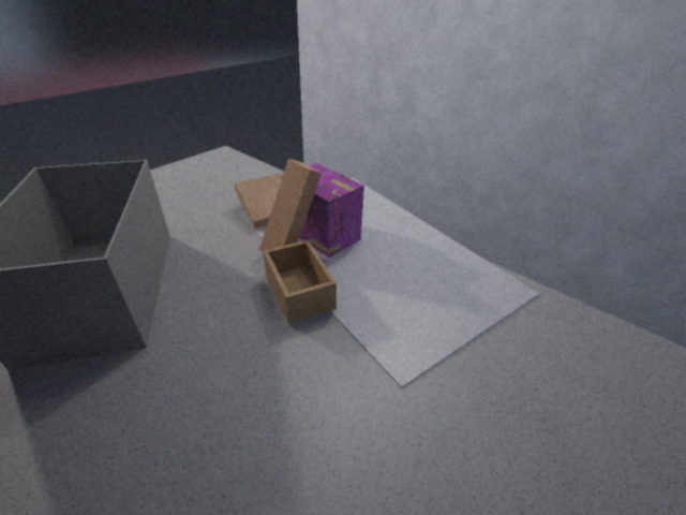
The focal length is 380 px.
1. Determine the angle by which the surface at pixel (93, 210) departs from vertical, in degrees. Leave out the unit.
0
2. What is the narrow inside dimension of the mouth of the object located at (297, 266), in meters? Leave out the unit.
0.065
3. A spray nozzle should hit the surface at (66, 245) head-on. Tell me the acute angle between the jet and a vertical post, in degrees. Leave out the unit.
90
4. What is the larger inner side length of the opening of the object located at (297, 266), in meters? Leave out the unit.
0.106
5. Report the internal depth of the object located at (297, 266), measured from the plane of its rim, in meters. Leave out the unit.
0.047
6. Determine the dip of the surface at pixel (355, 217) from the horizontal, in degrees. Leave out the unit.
90
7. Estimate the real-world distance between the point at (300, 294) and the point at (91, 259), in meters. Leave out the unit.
0.253
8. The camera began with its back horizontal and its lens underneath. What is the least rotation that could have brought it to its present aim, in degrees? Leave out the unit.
52
